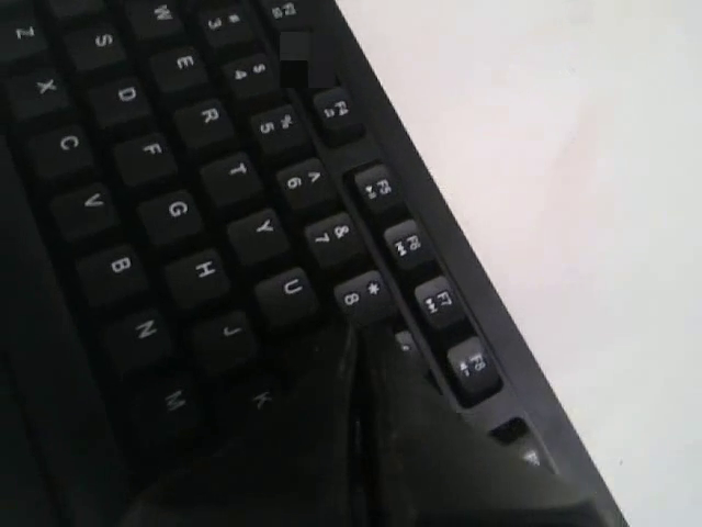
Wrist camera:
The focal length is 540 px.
How far back from the lens is the surface at x=309, y=489 (inches)? Digits only.
2.2
distance camera the surface at x=566, y=405
Measure in inches. Digits only.
7.0
State how much farther from the camera the surface at x=360, y=64 is than the surface at x=119, y=372. Measure in inches. Digits only.
1.7
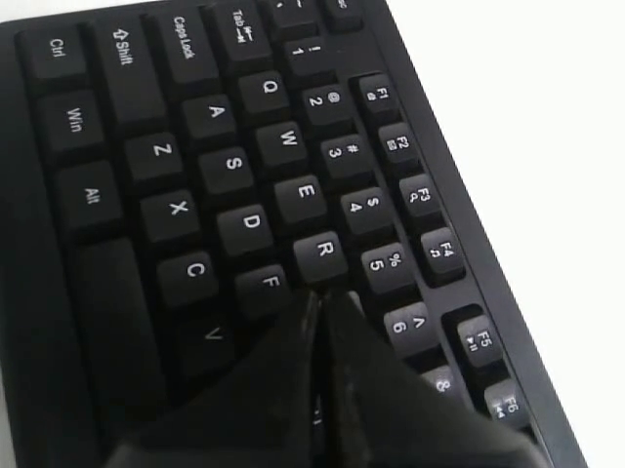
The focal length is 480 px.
How far back from the lens is the surface at x=148, y=405 (inches)? Digits only.
4.9
distance camera the surface at x=160, y=173
Measure in inches. Digits only.
5.6
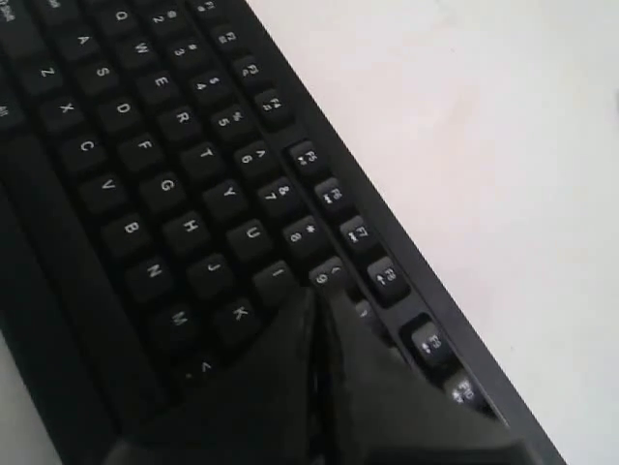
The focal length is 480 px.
How far back from the lens is the surface at x=20, y=307 (inches)? Digits only.
6.6
distance camera the surface at x=405, y=137
Measure in inches. Digits only.
9.3
